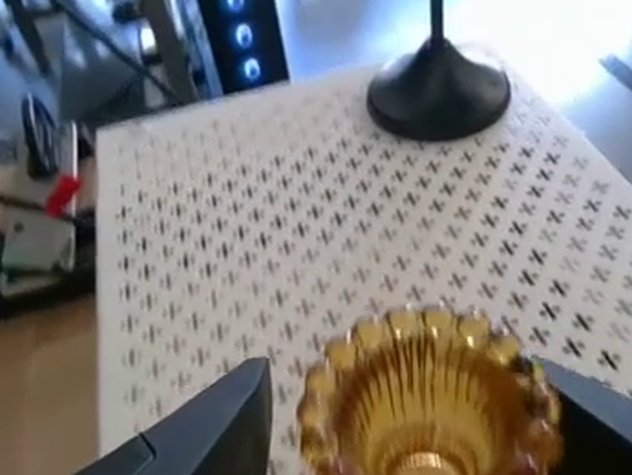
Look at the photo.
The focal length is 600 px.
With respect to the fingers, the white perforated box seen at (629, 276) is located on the right.
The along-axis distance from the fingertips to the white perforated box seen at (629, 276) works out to 10 centimeters.
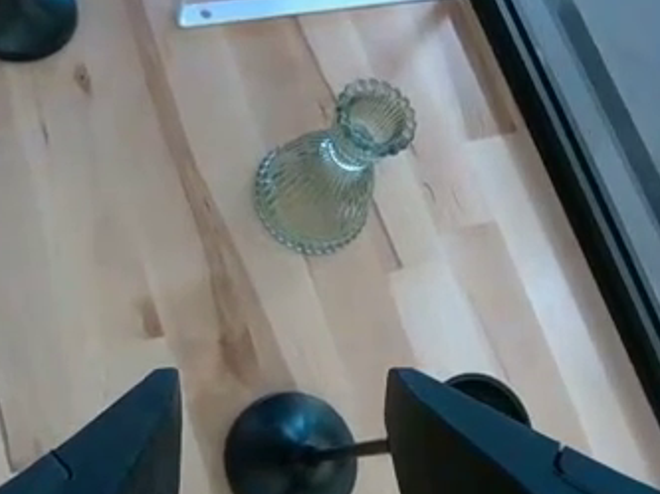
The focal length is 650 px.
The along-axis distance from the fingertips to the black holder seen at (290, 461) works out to 17 centimeters.
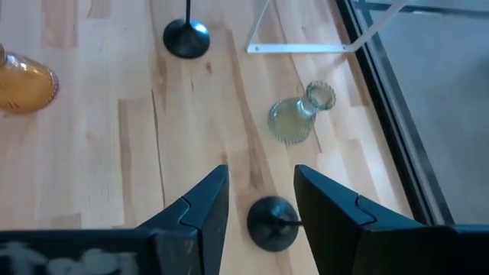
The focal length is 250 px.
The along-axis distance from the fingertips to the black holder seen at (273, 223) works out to 15 centimeters.
